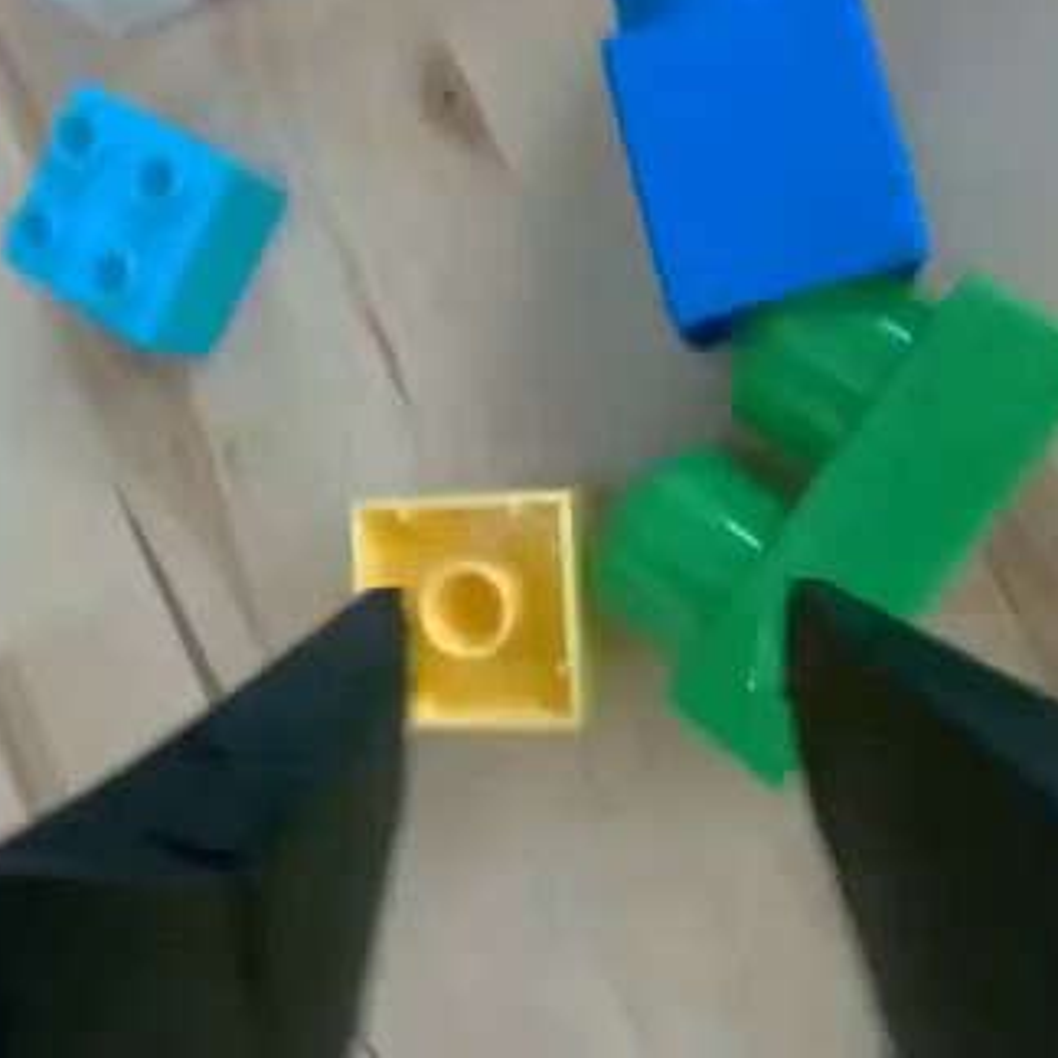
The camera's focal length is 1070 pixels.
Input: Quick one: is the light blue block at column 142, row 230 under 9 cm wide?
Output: yes
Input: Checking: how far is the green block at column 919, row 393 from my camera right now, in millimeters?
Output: About 124 mm.
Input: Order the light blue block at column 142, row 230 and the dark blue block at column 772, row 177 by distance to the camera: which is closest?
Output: The dark blue block, it seems.
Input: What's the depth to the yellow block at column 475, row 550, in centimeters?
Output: It's 14.7 cm away.
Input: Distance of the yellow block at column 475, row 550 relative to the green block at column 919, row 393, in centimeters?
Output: About 6.1 cm, straight-line.
